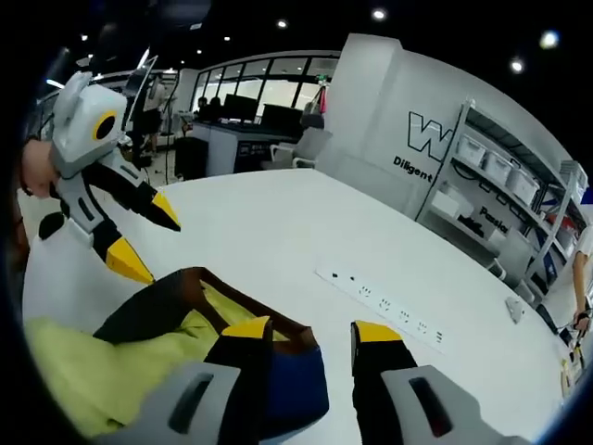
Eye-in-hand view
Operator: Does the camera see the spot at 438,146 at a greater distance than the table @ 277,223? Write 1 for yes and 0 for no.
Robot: 1
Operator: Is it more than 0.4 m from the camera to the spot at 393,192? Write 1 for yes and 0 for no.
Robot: 1
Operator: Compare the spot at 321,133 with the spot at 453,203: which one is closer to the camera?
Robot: That's the spot at 453,203.
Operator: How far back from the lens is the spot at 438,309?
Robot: The spot at 438,309 sits about 0.32 m away.
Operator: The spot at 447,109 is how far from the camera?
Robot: It's 1.57 m away.
